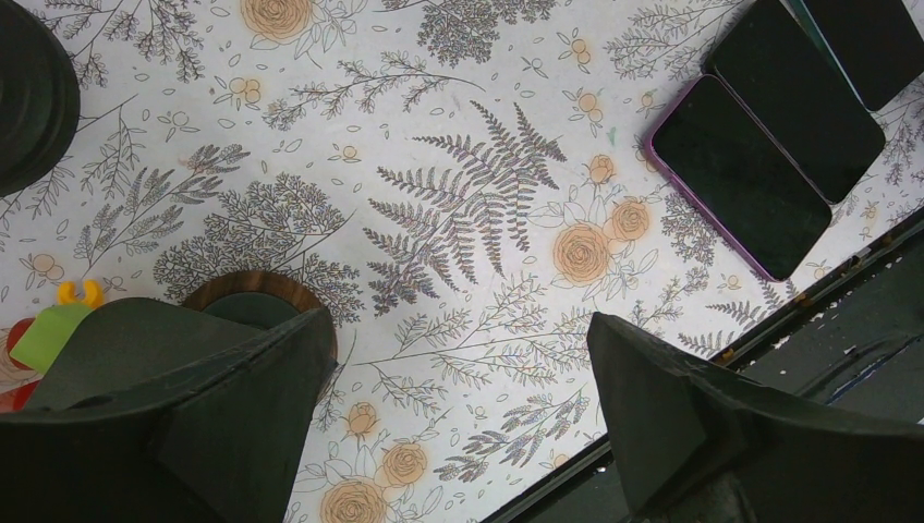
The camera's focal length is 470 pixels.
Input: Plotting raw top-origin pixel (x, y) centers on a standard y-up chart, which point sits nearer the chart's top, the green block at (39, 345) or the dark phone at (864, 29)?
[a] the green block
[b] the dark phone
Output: a
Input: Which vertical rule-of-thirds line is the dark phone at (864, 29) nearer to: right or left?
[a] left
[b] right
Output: b
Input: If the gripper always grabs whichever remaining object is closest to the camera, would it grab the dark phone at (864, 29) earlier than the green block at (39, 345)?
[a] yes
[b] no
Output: b
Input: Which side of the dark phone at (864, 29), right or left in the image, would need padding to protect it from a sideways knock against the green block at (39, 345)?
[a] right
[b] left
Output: b
